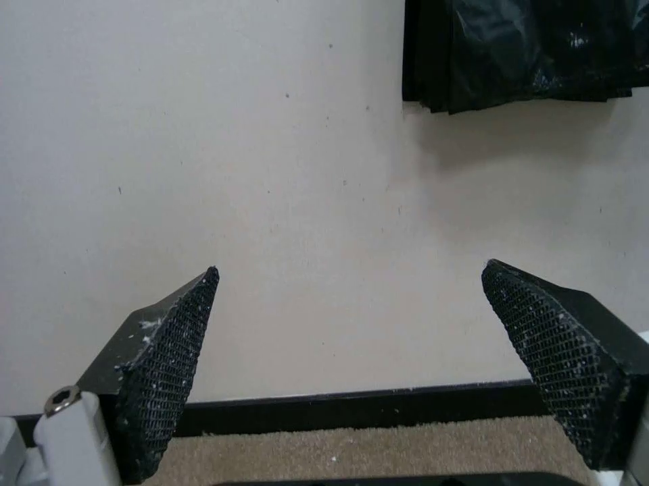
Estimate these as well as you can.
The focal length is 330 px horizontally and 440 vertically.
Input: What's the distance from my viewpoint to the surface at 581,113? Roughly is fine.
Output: 43 cm
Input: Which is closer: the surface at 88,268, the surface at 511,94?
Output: The surface at 511,94
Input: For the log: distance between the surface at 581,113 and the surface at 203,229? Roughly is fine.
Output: 54 cm
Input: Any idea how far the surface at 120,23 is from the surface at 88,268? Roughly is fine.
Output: 28 cm
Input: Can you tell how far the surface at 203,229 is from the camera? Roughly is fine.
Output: 49 cm
